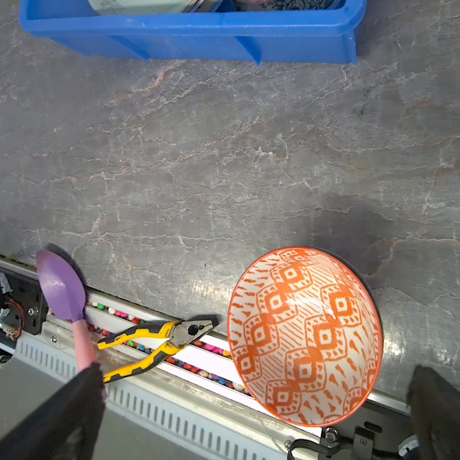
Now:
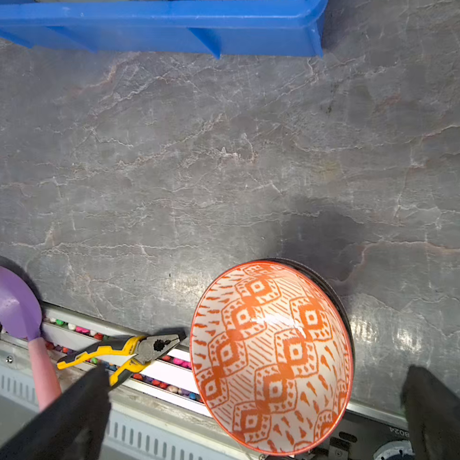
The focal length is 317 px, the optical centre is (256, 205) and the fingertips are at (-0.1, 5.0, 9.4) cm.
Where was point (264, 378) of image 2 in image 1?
[294, 360]
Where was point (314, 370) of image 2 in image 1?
[342, 354]
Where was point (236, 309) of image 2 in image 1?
[270, 294]
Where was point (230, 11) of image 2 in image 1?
[276, 21]
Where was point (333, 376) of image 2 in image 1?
[361, 358]
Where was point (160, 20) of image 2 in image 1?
[212, 29]
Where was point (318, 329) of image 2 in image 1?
[348, 316]
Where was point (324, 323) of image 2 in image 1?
[353, 309]
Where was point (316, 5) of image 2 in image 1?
[354, 15]
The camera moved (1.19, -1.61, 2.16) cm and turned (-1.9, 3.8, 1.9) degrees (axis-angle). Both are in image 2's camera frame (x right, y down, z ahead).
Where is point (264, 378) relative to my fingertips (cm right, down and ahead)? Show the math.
Same point in image 1: (294, 360)
Lens distortion: small
Corrected for the turn = (294, 360) rotated by (1.9, -3.8, -1.9) degrees = (277, 345)
Disparity in y = 345 - 378 = -33 px
Pixels from centre = 345 - 205 = 140 px
Depth = (focal length * move down - pixels from centre * move ahead) / disparity = (317 * (-1.61) - 140 * 2.16) / (-33) = (-510.37 - 302.4) / (-33) = -812.77 / (-33) = 24.6 cm
Right of the camera ≈ 0.6 cm
Down from the camera ≈ 12.6 cm
Offset = (right, down, depth) - fingertips = (0.6, 12.6, 24.6) - (-0.1, 5.0, 9.4) = (0.7, 7.6, 15.2) cm
Would closing now pinch that exact spot? no
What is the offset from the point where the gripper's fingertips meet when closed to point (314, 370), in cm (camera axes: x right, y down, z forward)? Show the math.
Same point in image 1: (342, 354)
Lens distortion: small
Corrected for the turn = (342, 354) rotated by (1.9, -3.8, -1.9) degrees = (323, 337)
Disparity in y = 337 - 370 = -33 px
Pixels from centre = 337 - 205 = 132 px
Depth = (focal length * move down - pixels from centre * move ahead) / disparity = (317 * (-1.61) - 132 * 2.16) / (-33) = (-510.37 - 285.12) / (-33) = -795.49 / (-33) = 24.1 cm
Right of the camera ≈ 4.4 cm
Down from the camera ≈ 11.8 cm
Offset = (right, down, depth) - fingertips = (4.4, 11.8, 24.1) - (-0.1, 5.0, 9.4) = (4.5, 6.8, 14.7) cm
Would closing now pinch that exact spot? no
